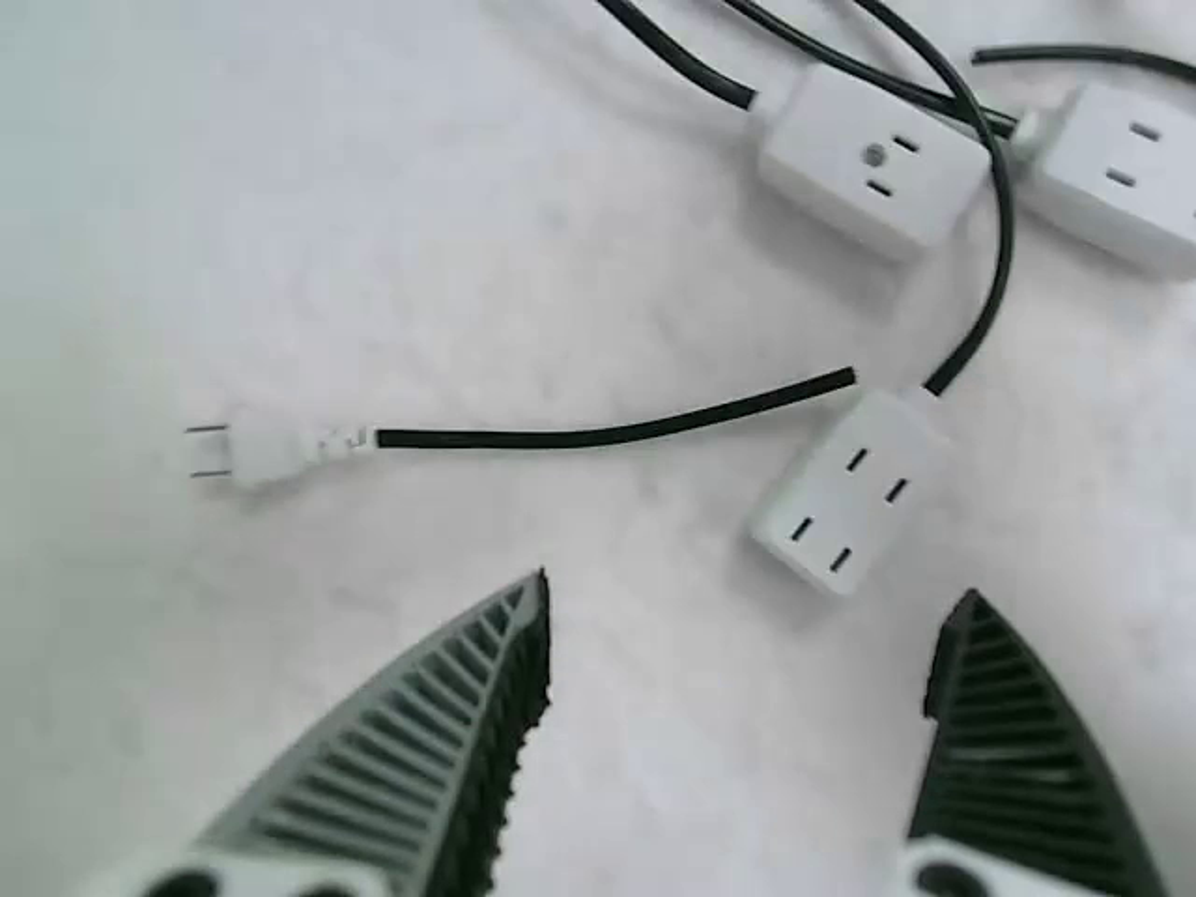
**In the real world, how wide is the two-outlet block?**
2.8 cm

**Tell me the actual length of the two-outlet block.**
4.8 cm

**Report the point-to-point distance between the loose plug at column 253, row 451 and the two-outlet block at column 853, row 494.**
14.9 cm

